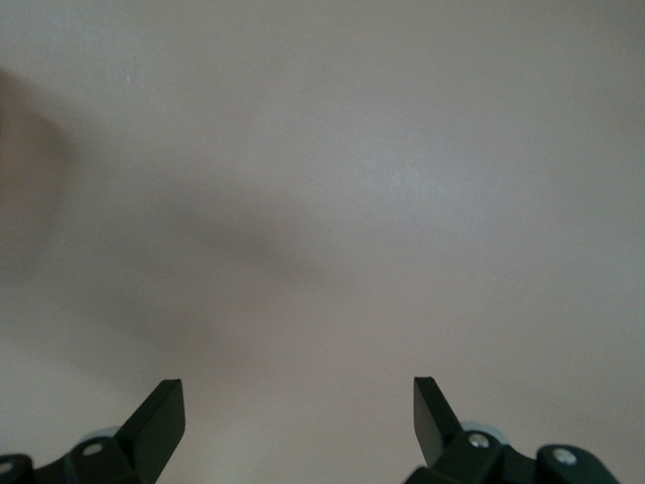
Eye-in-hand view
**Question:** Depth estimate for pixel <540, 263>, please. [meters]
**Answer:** 0.538 meters

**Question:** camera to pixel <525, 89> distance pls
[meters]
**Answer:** 0.502 meters

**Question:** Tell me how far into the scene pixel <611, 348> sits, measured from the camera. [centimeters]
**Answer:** 55.5 centimeters

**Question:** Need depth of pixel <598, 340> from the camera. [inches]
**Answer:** 21.8 inches

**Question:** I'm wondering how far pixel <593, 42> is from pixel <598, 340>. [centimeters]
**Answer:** 40.2 centimeters

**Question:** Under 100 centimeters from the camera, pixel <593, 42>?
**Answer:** yes

